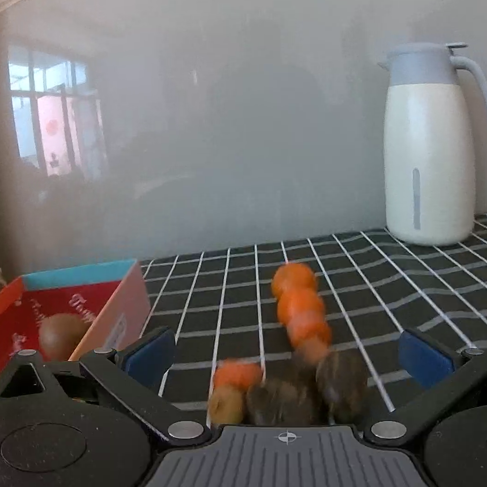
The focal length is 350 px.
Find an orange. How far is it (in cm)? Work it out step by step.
Position in the image: (289, 277)
Opposite edges: (271, 284), (314, 273)
Span in the image = sqrt((314 - 271)^2 + (284 - 273)^2) = 44 px
True span: about 4.1 cm
Distance from the camera = focal length * true span / span in the image = 350 * 4.1 / 44 = 32.6 cm
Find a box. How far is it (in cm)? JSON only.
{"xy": [96, 291], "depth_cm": 34.3}
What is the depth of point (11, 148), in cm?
46.2
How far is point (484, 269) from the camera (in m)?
0.355
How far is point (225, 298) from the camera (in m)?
0.371
